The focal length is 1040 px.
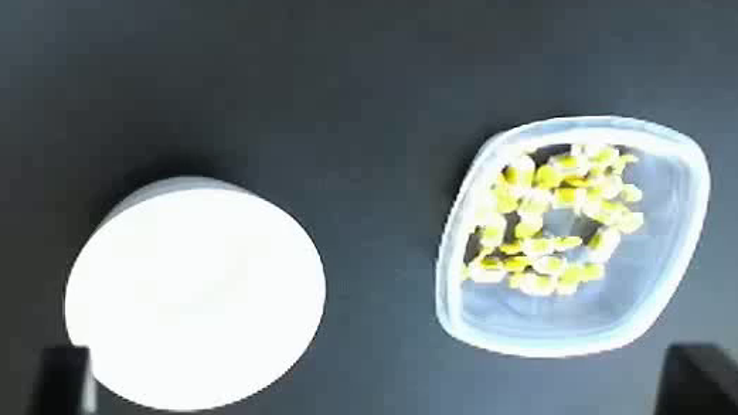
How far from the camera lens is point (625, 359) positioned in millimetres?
864

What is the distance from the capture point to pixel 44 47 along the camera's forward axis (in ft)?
2.013

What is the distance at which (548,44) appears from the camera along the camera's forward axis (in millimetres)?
718

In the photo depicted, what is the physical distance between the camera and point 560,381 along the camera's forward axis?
2.804ft

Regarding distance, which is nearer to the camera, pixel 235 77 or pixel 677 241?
pixel 235 77

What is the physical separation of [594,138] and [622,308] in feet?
0.483

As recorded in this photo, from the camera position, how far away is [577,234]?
804mm

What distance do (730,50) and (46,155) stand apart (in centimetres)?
46.2

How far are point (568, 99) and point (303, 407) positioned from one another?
29.1 cm

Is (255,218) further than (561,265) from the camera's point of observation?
No

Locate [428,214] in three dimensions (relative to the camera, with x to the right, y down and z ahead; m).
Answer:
(0.040, 0.006, 0.747)

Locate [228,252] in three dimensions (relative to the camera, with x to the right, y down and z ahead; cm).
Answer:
(-9.3, 3.0, 68.6)

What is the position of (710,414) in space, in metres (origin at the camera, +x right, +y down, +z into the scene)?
(0.047, 0.029, 0.153)

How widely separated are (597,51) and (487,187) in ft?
0.370

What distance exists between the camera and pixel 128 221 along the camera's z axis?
0.610m

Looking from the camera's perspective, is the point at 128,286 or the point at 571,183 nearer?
the point at 128,286

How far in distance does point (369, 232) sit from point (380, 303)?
0.201 feet

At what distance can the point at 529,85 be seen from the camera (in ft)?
2.385

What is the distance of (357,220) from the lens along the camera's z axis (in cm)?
73.1

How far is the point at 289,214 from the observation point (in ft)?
2.338

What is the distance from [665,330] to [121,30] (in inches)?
19.30
